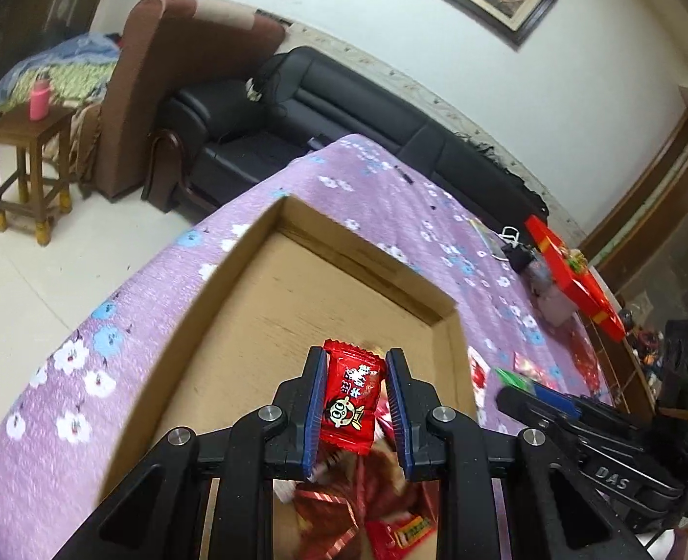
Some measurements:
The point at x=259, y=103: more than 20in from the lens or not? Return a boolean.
True

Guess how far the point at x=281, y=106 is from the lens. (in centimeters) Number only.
130.3

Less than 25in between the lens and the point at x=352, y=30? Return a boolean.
False

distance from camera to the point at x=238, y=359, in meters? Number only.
0.168

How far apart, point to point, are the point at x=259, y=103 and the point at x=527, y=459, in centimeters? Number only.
160.8

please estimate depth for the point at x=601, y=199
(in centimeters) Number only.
144.9

